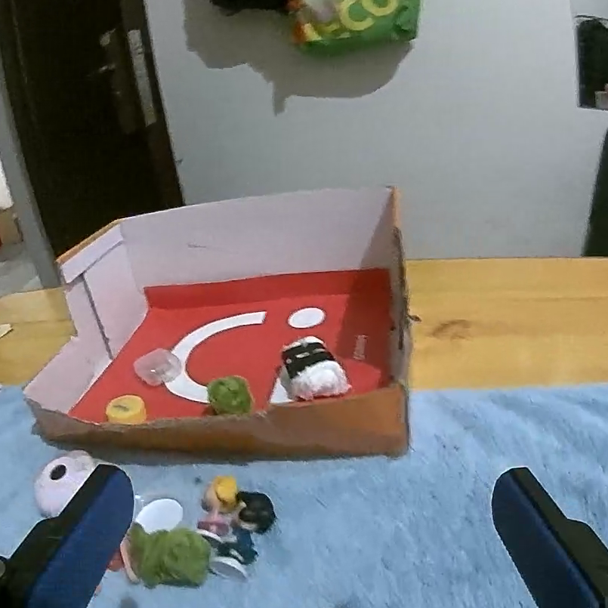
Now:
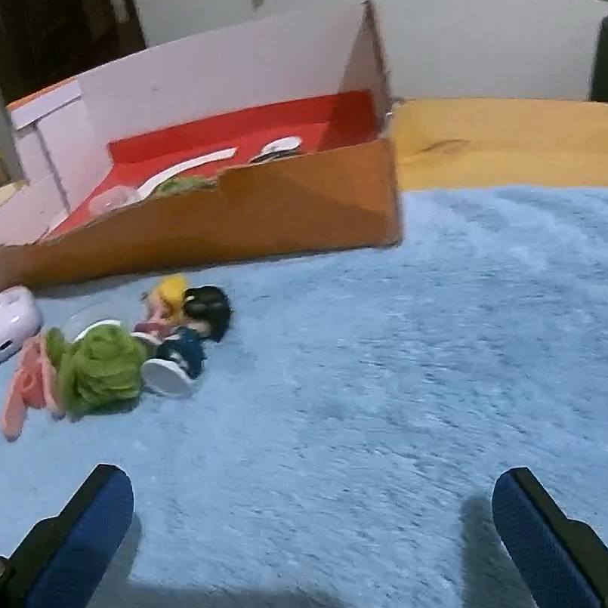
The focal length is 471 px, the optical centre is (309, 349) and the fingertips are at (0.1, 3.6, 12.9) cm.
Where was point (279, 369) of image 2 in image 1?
[312, 565]
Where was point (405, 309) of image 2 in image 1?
[407, 520]
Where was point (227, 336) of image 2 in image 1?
[271, 531]
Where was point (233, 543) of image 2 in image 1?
out of view
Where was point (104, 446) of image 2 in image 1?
out of view
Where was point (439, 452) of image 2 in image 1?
out of view
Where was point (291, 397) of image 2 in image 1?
[320, 588]
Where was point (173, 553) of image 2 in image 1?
out of view
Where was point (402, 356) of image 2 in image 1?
[402, 561]
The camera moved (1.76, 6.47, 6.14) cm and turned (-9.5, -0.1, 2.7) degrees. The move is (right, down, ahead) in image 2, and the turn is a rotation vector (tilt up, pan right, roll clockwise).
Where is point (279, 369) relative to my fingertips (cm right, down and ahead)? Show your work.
Same point in image 1: (312, 565)
Lens distortion: too large to triangulate
Depth by eye ≈ 17.6 cm
Right of the camera = (x - centre x) × depth / focal length = (279 - 309) × 17.6 / 471 = -1.1 cm
Down from the camera = (y - centre y) × depth / focal length = (369 - 349) × 17.6 / 471 = 0.7 cm
From the fingertips = (right, down, depth) - fingertips = (-1.1, 0.7, 17.6) - (0.1, 3.6, 12.9) = (-1.2, -2.9, 4.7) cm
Between the fingers? no
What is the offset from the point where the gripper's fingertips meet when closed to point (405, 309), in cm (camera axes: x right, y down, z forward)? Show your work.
Same point in image 1: (407, 520)
Lens distortion: too large to triangulate
Depth by eye ≈ 18.7 cm
Right of the camera = (x - centre x) × depth / focal length = (405 - 309) × 18.7 / 471 = 3.8 cm
Down from the camera = (y - centre y) × depth / focal length = (309 - 349) × 18.7 / 471 = -1.6 cm
From the fingertips = (right, down, depth) - fingertips = (3.8, -1.6, 18.7) - (0.1, 3.6, 12.9) = (3.7, -5.2, 5.8) cm
Between the fingers? no
